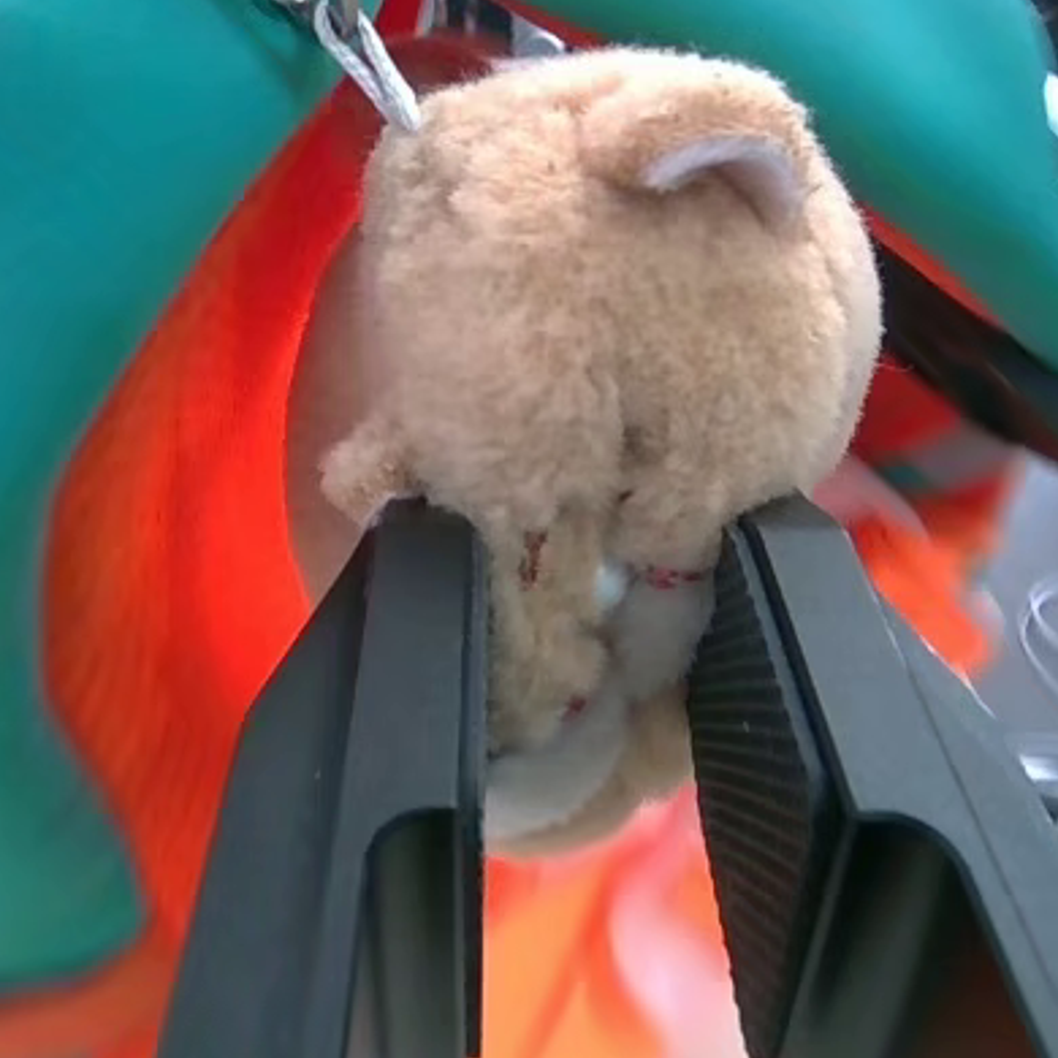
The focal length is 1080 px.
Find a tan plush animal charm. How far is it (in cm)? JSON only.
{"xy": [617, 354], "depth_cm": 7.9}
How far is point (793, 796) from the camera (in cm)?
6.5
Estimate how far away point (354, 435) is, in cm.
8.5
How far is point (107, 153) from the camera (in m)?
0.08
